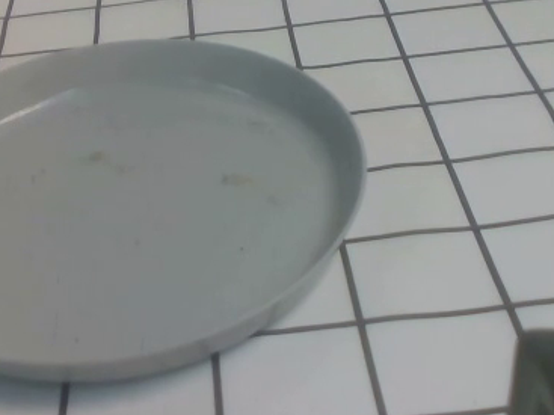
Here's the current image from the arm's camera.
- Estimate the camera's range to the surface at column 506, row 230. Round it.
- 34 cm
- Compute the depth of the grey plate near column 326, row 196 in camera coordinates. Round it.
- 35 cm
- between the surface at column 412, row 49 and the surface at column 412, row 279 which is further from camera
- the surface at column 412, row 49
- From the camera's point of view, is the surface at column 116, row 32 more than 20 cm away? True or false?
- true
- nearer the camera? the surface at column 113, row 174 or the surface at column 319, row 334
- the surface at column 319, row 334
